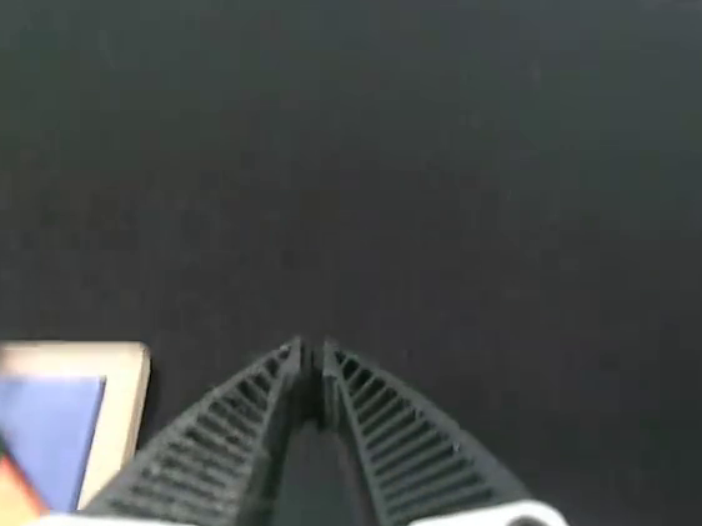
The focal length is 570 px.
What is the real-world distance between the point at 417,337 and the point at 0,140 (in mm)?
196

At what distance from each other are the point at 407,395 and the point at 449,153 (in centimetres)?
16.5

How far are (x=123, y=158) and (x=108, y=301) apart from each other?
0.069m

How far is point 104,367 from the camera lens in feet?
0.618

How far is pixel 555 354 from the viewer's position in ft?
0.649

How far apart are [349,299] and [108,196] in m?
0.107

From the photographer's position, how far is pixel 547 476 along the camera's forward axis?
0.579 feet

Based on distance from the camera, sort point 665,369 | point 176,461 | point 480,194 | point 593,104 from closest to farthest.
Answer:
point 176,461 → point 665,369 → point 480,194 → point 593,104

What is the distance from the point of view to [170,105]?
258 mm

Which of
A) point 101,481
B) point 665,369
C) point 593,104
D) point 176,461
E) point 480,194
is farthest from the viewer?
point 593,104

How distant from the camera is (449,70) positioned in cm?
27.7

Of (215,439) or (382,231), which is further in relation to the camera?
(382,231)

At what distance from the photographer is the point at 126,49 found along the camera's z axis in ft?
0.914

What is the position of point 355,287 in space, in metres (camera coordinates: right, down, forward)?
(0.002, 0.009, 0.209)

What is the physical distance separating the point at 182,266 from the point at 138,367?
0.136ft

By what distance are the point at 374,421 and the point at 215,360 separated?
10.6 centimetres

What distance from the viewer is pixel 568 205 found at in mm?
233

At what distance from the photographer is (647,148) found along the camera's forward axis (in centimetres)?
25.3

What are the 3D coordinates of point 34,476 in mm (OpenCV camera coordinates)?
(-93, 63, 168)

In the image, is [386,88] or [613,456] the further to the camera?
[386,88]

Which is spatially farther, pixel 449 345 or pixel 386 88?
pixel 386 88

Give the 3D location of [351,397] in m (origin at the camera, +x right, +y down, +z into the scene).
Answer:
(0.000, 0.025, 0.106)

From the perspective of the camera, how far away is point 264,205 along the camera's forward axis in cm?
22.9
